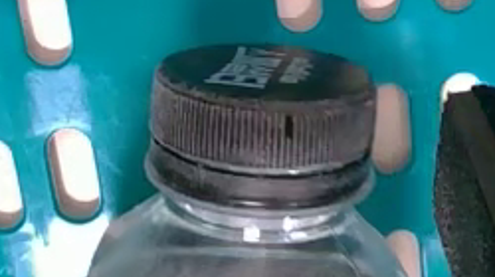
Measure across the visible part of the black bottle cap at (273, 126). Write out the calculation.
Actual size ≈ 3.7 cm
Edges: (150, 122), (372, 130)
Size in pixels = √((372 - 150)² + (130 - 122)²) = 222 px
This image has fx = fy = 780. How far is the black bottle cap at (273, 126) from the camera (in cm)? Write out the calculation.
Depth = focal length × actual size / size in pixels = 780 × 3.7 / 222 = 13.0 cm
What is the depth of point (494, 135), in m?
0.107
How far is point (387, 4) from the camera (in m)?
0.173
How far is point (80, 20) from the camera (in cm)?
16.6
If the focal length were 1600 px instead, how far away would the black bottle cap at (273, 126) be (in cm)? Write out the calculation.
Depth = focal length × actual size / size in pixels = 1600 × 3.7 / 222 = 26.7 cm
